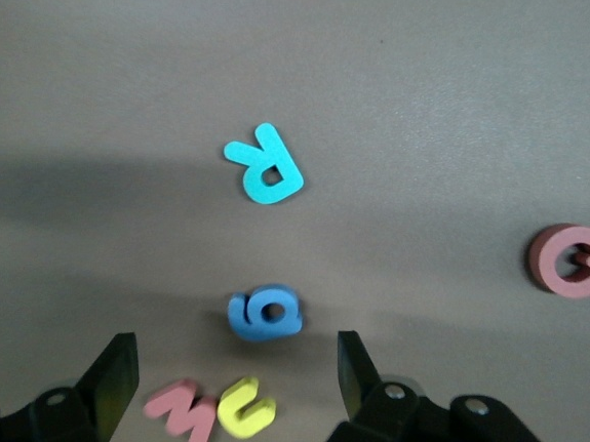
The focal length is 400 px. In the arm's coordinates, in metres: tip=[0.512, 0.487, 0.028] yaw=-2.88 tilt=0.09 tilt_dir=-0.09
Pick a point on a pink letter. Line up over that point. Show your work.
Pink letter: pixel (183, 411)
Going straight down, the gripper lands at: (244, 320)
Offset right in the image: about -0.030 m
Offset up in the image: about -0.048 m
Image right, in the arm's axes = (cos(yaw), sin(yaw)) = (cos(-2.88), sin(-2.88)) = (-0.966, -0.259)
Image up, in the arm's axes = (-sin(yaw), cos(yaw)) = (0.259, -0.966)
Move = offset right * image right + offset up * image up = -0.030 * (-0.966, -0.259) + (-0.048) * (0.259, -0.966) = (0.017, 0.054) m
New position = tip + move = (0.512, 0.487) + (0.017, 0.054) = (0.529, 0.541) m
Distance to move = sqrt(0.017^2 + 0.054^2) = 0.057 m
Lined up already (within 0.02 m)? 0.057 >= 0.02, so no
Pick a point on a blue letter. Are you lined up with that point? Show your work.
Blue letter: pixel (264, 313)
Going straight down, the gripper lands at: (244, 320)
Offset right in the image: about 0.009 m
Offset up in the image: about 0.001 m
Image right, in the arm's axes = (cos(yaw), sin(yaw)) = (cos(-2.88), sin(-2.88)) = (-0.966, -0.259)
Image up, in the arm's axes = (-sin(yaw), cos(yaw)) = (0.259, -0.966)
Move = offset right * image right + offset up * image up = 0.009 * (-0.966, -0.259) + 0.001 * (0.259, -0.966) = (-0.008, -0.003) m
New position = tip + move = (0.512, 0.487) + (-0.008, -0.003) = (0.504, 0.484) m
Distance to move = sqrt((-0.008)^2 + (-0.003)^2) = 0.009 m
Lined up (within 0.02 m)? 0.009 < 0.02, so yes
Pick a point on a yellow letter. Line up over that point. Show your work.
Yellow letter: pixel (245, 408)
Going straight down, the gripper lands at: (244, 320)
Offset right in the image: about -0.001 m
Offset up in the image: about -0.049 m
Image right, in the arm's axes = (cos(yaw), sin(yaw)) = (cos(-2.88), sin(-2.88)) = (-0.966, -0.259)
Image up, in the arm's axes = (-sin(yaw), cos(yaw)) = (0.259, -0.966)
Move = offset right * image right + offset up * image up = -0.001 * (-0.966, -0.259) + (-0.049) * (0.259, -0.966) = (-0.012, 0.048) m
New position = tip + move = (0.512, 0.487) + (-0.012, 0.048) = (0.500, 0.535) m
Distance to move = sqrt((-0.012)^2 + 0.048^2) = 0.049 m
Lined up already (within 0.02 m)? 0.049 >= 0.02, so no
